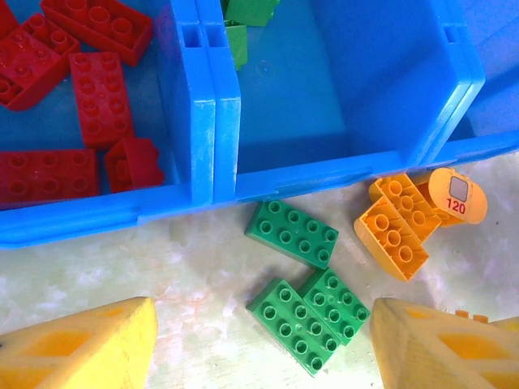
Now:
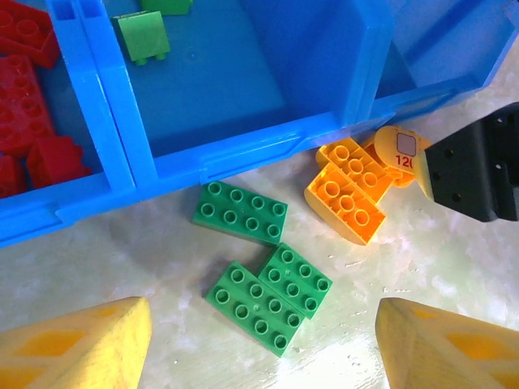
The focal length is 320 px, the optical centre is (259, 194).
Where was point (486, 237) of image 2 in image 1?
[517, 288]
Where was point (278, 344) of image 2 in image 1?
[314, 365]
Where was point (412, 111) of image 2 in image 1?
[470, 157]
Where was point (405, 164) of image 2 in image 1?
[454, 208]
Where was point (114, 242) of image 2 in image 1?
[172, 243]
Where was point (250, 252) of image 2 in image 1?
[295, 271]
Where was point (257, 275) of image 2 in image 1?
[302, 297]
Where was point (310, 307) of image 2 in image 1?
[347, 334]
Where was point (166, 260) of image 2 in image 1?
[217, 267]
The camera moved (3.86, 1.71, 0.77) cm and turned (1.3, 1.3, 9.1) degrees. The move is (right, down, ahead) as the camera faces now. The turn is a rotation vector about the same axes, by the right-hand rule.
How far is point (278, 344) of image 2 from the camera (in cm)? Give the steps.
In image 1: (314, 365)
Lens distortion: small
Corrected for the turn = (314, 365) rotated by (-1.3, -1.3, -9.1) degrees = (334, 363)
Shift in x = 334 - 278 = 56 px
Pixels from centre = 334 - 259 = 75 px
Depth = (focal length * move right - pixels from centre * move ahead) / shift = (320 * 3.86 - 75 * 0.77) / 56 = (1235.2 - 57.75) / 56 = 1177.45 / 56 = 21.0 cm
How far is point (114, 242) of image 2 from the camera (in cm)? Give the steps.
In image 1: (172, 243)
Lens distortion: small
Corrected for the turn = (172, 243) rotated by (-1.3, -1.3, -9.1) degrees = (173, 265)
Shift in x = 173 - 114 = 59 px
Pixels from centre = 173 - 259 = -86 px
Depth = (focal length * move right - pixels from centre * move ahead) / shift = (320 * 3.86 - (-86) * 0.77) / 59 = (1235.2 - (-66.22)) / 59 = 1301.42 / 59 = 22.1 cm
